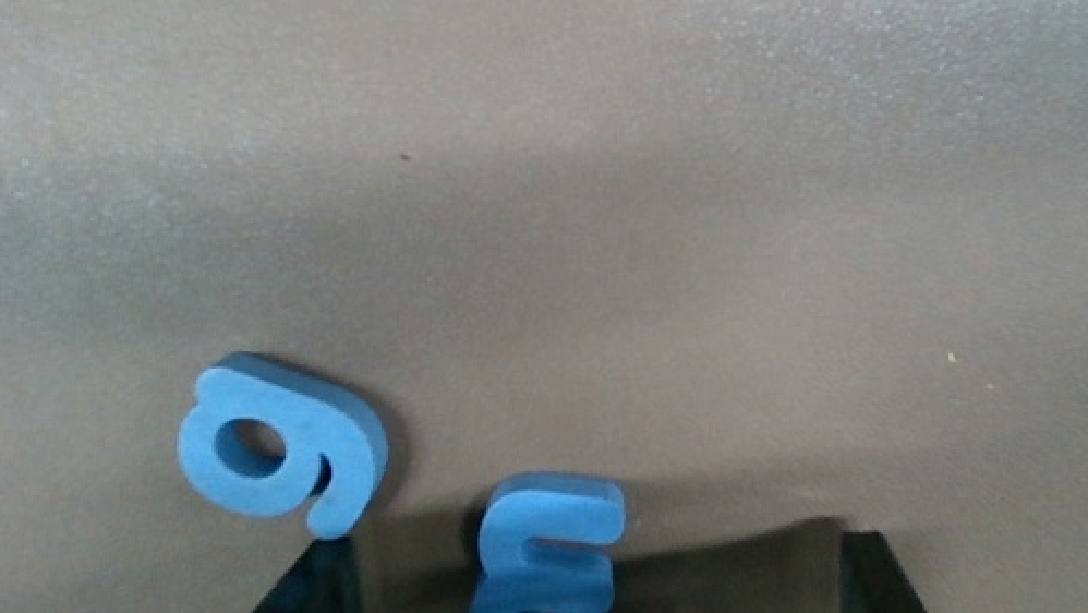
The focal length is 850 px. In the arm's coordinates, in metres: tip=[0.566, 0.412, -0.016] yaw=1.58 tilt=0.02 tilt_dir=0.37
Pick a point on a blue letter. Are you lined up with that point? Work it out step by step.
Blue letter: at (544, 574)
Where the gripper would land: (601, 548)
Error right in the image ≈ -0.009 m
Error up in the image ≈ 0.005 m (measured parallel to the ground, though from here the point appears below the landing spot)
Image right, in the arm's axes = (cos(yaw), sin(yaw)) = (cos(1.58), sin(1.58)) = (-0.009, 1.000)
Image up, in the arm's axes = (-sin(yaw), cos(yaw)) = (-1.000, -0.009)
Move = error right · image right + error up · image up = -0.009 · (-0.009, 1.000) + 0.005 · (-1.000, -0.009) = (-0.005, -0.009) m
New position = tip + move = (0.566, 0.412) + (-0.005, -0.009) = (0.561, 0.403) m
Distance to move = √((-0.005)² + (-0.009)²) = 0.010 m
Lined up (within 0.02 m)? 0.010 < 0.02, so yes
